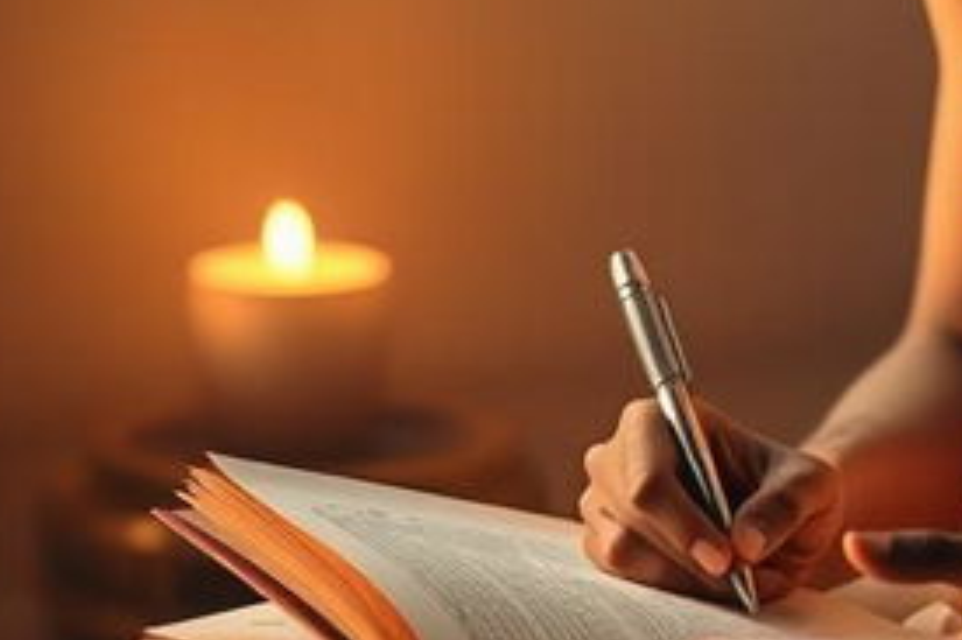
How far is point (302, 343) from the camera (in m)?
2.854
